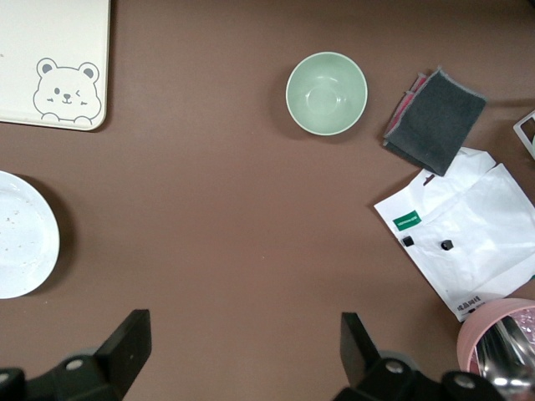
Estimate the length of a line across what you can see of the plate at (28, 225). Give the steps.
True span ≈ 18.4 cm
Edge pixels: (29, 185), (29, 291)
Span in pixels = 291 - 185 = 106 px
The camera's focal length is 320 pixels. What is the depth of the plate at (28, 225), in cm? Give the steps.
Depth = focal length * true span / span in pixels = 320 * 18.4 / 106 = 55.5 cm
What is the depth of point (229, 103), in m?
0.536
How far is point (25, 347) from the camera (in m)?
0.605
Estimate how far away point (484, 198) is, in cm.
53.8
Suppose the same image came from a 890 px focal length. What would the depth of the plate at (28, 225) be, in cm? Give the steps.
Depth = focal length * true span / span in pixels = 890 * 18.4 / 106 = 154.5 cm
